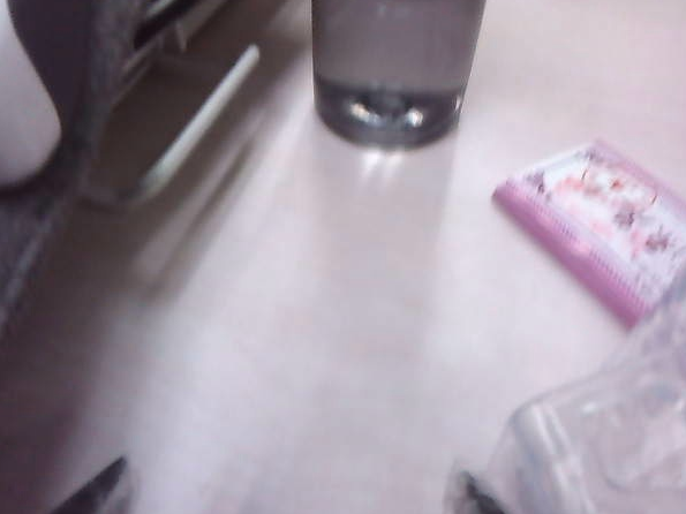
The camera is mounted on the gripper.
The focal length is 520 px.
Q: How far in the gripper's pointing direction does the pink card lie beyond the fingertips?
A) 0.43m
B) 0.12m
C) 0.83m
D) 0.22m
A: B)
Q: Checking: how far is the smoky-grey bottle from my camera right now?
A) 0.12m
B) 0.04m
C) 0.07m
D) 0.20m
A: D)
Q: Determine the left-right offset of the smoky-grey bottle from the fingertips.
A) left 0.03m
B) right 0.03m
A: B)
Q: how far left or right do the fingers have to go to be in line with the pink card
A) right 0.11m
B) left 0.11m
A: A)
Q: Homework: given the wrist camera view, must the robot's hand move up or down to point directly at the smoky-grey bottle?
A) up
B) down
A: A)
